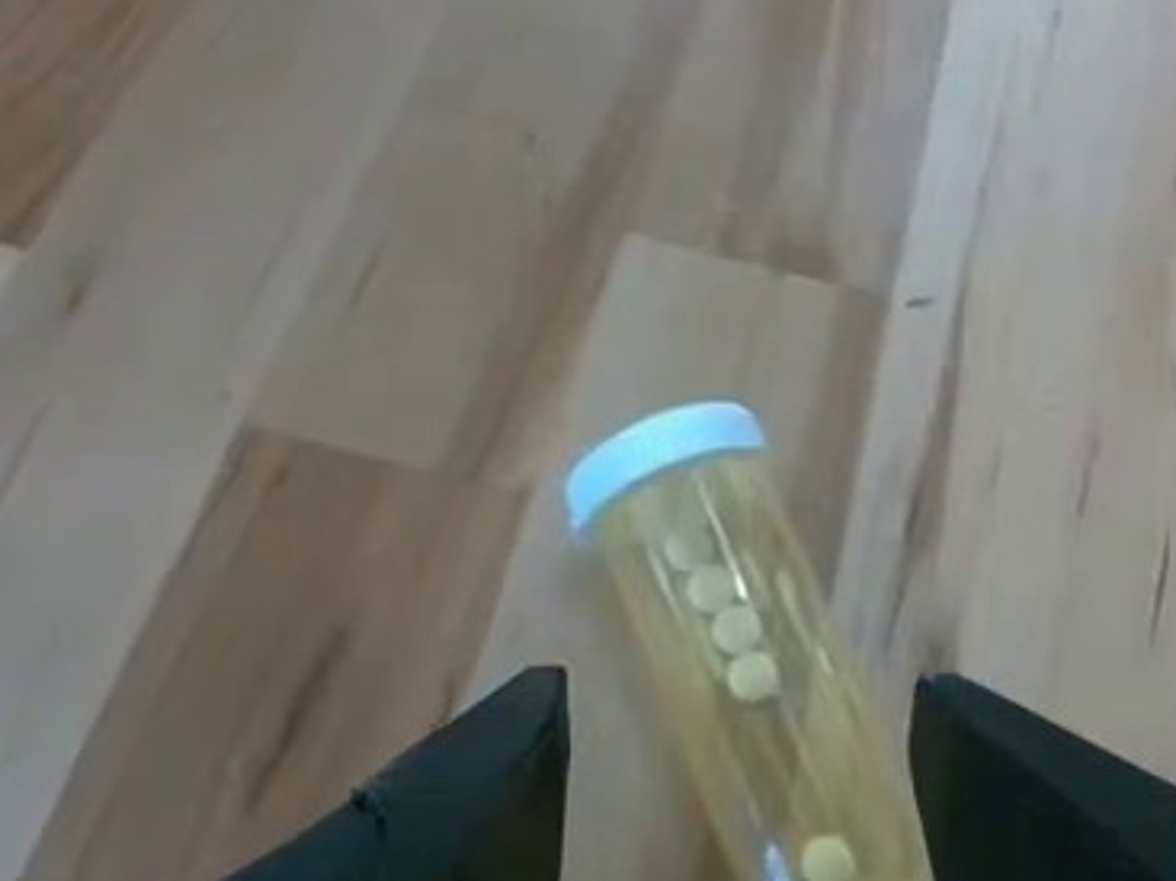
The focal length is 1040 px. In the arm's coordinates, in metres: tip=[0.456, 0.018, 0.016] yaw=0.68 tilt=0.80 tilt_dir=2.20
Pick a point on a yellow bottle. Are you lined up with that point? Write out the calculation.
Yellow bottle: at (751, 667)
Spot straight below the gripper: (736, 772)
Error right in the picture ~ 0.003 m
Error up in the picture ~ 0.013 m
Picture right, in the arm's axes = (cos(yaw), sin(yaw)) = (cos(0.68), sin(0.68)) = (0.778, 0.629)
Picture up, in the arm's axes = (-sin(yaw), cos(yaw)) = (-0.629, 0.778)
Move = error right * picture right + error up * picture up = 0.003 * (0.778, 0.629) + 0.013 * (-0.629, 0.778) = (-0.006, 0.012) m
Target = tip + move = (0.456, 0.018) + (-0.006, 0.012) = (0.450, 0.030) m
Length of the move = sqrt((-0.006)**2 + 0.012**2) = 0.013 m
Lined up (within 0.02 m)? 0.013 < 0.02, so yes
